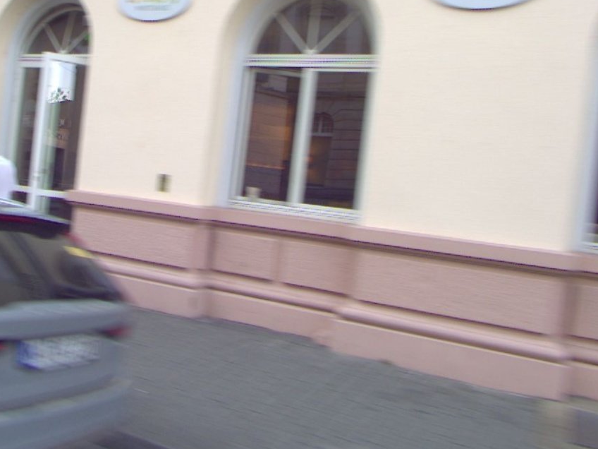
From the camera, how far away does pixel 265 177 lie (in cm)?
1867

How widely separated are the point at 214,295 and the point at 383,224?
206 cm

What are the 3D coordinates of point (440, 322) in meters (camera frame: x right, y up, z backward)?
(1.25, -0.86, -6.74)

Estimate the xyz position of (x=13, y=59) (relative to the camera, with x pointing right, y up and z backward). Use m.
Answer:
(-3.97, 2.22, -9.17)

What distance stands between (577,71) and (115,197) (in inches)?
191

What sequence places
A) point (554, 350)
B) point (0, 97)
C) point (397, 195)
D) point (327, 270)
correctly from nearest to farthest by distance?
point (554, 350) < point (397, 195) < point (327, 270) < point (0, 97)

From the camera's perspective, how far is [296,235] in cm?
753

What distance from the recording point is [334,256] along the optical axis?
740 centimetres

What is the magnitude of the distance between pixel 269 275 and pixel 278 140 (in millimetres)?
11322

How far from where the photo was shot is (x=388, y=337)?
22.3 feet

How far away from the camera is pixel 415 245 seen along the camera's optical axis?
22.2 feet

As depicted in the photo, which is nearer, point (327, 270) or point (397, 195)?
point (397, 195)

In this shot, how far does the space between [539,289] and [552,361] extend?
0.58m

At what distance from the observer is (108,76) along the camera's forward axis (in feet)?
26.6

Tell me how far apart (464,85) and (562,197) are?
126cm

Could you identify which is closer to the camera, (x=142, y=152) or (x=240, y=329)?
(x=240, y=329)

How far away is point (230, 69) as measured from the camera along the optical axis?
7.90 metres

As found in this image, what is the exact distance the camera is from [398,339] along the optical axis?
6.76 meters

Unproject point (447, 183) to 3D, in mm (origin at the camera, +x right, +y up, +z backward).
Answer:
(1327, 365, -6785)

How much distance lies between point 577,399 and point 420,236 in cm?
181

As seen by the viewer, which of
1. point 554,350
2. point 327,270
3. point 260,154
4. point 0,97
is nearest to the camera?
point 554,350

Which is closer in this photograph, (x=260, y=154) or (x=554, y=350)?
(x=554, y=350)

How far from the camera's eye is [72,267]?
3.48 meters
